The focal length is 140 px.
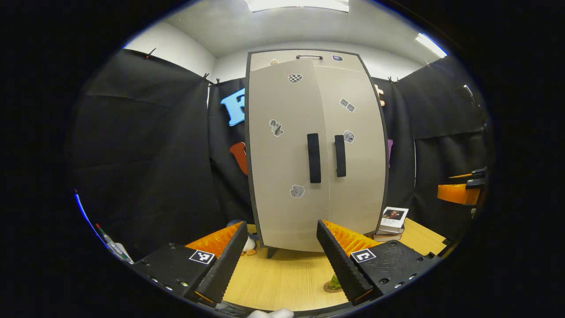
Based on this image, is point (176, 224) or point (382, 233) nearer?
point (382, 233)

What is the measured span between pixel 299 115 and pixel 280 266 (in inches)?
26.32

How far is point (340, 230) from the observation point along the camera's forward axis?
113 millimetres

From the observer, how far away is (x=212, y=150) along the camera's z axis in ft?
3.402

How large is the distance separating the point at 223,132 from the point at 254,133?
29.51 inches

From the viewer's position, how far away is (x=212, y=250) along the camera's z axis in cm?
7.4

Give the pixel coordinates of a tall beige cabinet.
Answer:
[282, 212]

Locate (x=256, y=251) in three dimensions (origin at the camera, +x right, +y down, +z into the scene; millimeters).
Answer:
(-145, 515, 574)

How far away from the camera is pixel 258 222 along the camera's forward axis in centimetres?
42.8

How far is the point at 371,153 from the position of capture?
1.352 ft

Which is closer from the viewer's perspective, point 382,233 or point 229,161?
point 382,233

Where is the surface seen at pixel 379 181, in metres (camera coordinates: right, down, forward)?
(0.330, 0.079, 0.419)

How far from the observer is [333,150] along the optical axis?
40.4 cm

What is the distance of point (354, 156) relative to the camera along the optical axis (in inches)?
16.15

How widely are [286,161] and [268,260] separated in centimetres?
52.4

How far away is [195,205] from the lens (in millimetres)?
804

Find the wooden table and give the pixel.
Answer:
(282, 282)

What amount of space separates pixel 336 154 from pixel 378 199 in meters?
0.259

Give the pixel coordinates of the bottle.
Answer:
(334, 282)

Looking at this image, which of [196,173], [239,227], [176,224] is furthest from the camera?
[196,173]
